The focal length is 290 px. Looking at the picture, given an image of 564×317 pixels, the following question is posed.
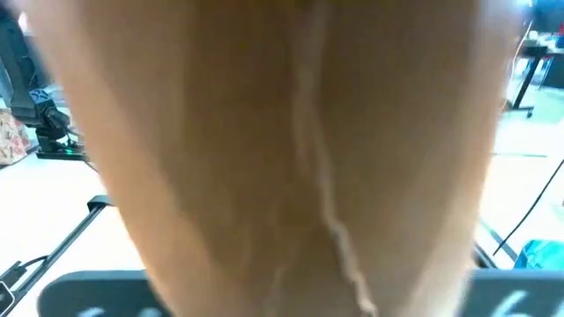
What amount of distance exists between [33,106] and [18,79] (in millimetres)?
63

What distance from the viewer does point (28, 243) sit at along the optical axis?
1.622ft

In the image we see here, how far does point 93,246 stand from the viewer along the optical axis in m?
0.496

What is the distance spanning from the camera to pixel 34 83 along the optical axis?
2.157 ft

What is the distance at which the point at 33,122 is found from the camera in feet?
2.256

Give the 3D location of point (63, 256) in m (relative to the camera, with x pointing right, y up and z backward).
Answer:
(-0.364, -0.162, -0.475)

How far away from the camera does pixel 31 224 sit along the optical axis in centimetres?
53.7

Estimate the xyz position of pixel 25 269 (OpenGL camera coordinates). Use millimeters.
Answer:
(-388, -166, -433)

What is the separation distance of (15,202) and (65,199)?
9.2 cm

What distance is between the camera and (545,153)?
308.4 centimetres

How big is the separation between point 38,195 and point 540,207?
9.788 feet

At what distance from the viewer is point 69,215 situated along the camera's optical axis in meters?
0.566

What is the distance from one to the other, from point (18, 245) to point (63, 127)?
344 mm

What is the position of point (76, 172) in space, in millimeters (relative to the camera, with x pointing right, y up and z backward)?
(-505, -30, -702)

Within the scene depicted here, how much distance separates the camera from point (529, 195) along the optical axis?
2.303m

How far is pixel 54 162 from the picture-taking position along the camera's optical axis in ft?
2.406
